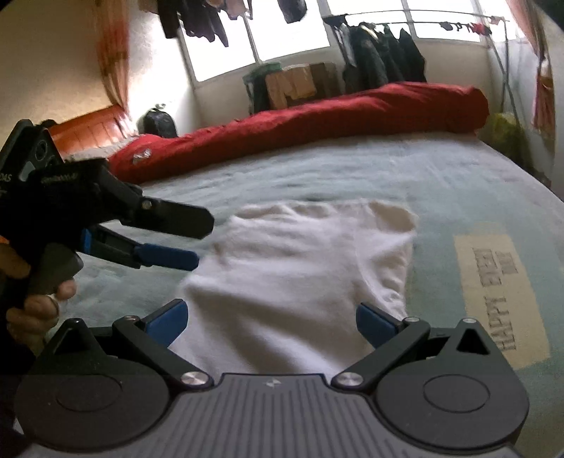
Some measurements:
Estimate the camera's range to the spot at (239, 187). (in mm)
It's roughly 552 mm from the lens.
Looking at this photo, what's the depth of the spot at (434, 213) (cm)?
Close to 28.1 cm.
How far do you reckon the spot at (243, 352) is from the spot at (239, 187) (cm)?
~41.7 cm
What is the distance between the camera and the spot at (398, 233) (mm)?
Somewhere near 237 mm.
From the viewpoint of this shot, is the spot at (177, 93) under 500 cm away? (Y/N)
Y
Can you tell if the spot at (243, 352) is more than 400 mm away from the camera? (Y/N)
N
